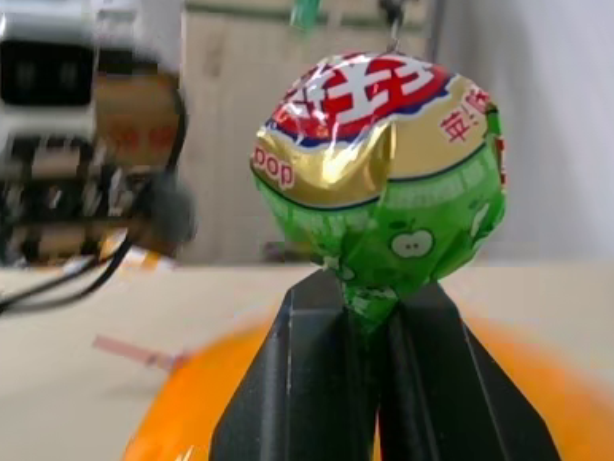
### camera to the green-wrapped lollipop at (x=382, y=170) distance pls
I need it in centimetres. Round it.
7 centimetres

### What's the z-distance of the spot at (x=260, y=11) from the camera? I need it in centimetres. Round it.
99 centimetres

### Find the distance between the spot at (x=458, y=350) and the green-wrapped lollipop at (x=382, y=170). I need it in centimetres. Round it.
2 centimetres

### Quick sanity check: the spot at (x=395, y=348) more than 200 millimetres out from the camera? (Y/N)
N

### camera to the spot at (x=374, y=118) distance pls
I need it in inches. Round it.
3 inches

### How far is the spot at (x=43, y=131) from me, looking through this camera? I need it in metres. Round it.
0.29 metres

